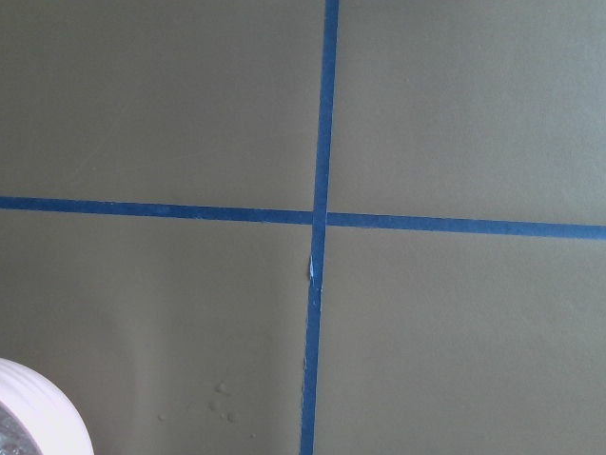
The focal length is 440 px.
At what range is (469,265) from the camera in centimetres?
32.7

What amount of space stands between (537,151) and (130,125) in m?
0.308

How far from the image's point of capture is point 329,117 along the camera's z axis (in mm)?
331

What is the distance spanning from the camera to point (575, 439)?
32.5 centimetres

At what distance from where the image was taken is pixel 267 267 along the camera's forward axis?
336 mm

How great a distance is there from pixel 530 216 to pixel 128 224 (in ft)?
0.997

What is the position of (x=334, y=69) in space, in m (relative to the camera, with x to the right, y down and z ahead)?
(0.024, -0.118, 0.330)

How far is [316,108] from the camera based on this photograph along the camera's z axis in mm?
332

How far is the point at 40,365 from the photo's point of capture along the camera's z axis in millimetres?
349

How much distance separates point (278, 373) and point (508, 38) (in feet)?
0.994

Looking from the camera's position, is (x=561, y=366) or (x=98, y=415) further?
(x=98, y=415)

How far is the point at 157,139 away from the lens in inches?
13.39

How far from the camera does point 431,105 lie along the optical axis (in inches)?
12.84

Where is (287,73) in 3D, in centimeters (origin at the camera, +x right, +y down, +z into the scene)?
(-1.2, -11.6, 33.2)

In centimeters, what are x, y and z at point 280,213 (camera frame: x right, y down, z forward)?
(-1.7, -1.1, 33.5)

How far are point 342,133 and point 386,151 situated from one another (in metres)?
0.036

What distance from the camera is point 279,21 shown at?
332mm

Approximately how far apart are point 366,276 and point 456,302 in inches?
2.71

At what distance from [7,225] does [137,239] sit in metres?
0.107
